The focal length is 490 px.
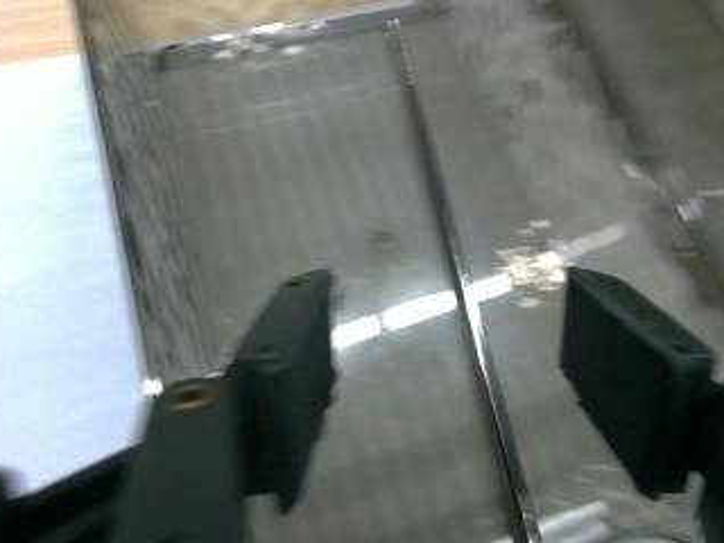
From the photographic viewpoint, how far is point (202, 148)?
22.4 cm

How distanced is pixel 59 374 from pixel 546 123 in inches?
9.20

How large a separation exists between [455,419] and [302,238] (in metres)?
0.096

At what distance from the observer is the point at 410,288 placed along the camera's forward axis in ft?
0.663

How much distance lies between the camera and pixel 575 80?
0.792ft

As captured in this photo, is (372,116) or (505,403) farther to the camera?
(372,116)

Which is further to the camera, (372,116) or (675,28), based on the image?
(675,28)

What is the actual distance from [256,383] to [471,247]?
0.154 metres

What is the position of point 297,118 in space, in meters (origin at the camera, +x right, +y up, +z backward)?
(-0.029, 0.071, -0.231)

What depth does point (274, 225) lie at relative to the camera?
8.33 inches

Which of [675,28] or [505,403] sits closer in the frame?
[505,403]

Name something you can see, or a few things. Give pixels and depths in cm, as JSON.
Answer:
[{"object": "steel rod", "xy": [476, 329], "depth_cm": 19.6}]

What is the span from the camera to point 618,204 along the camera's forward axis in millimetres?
219

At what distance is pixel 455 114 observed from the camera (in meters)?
0.232

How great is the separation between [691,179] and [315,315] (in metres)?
0.221

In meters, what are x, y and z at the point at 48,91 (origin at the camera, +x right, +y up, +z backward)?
(-0.142, 0.082, -0.236)

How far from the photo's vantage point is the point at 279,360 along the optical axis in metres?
0.072

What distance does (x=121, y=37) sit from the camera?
195 millimetres
